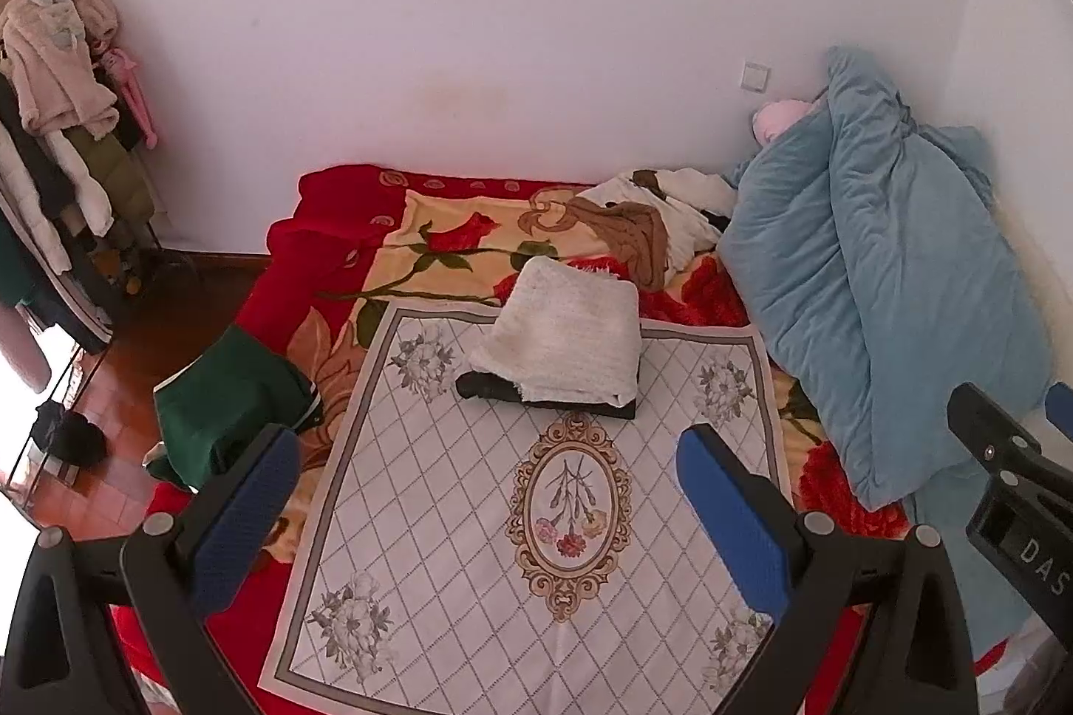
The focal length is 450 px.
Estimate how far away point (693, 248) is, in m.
1.067
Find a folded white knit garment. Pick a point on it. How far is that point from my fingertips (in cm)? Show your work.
Where the fingertips would meet: at (484, 411), depth ≈ 13.1 cm
Folded white knit garment: at (570, 339), depth ≈ 74.9 cm
Forward = object depth - fingertip depth = 74.9 - 13.1 = 61.8 cm
Right of the fingertips ≈ 14.4 cm
Down from the fingertips ≈ 4.2 cm
Total distance = √(forward² + right² + down²) = √(61.8² + 14.4² + 4.2²) = 63.6 cm
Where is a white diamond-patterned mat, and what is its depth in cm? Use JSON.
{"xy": [485, 531], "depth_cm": 64.5}
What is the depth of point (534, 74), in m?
1.114
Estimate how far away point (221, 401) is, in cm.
68.6
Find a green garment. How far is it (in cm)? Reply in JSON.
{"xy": [233, 405], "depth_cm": 68.0}
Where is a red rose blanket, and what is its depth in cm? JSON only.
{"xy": [337, 250], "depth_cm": 110.6}
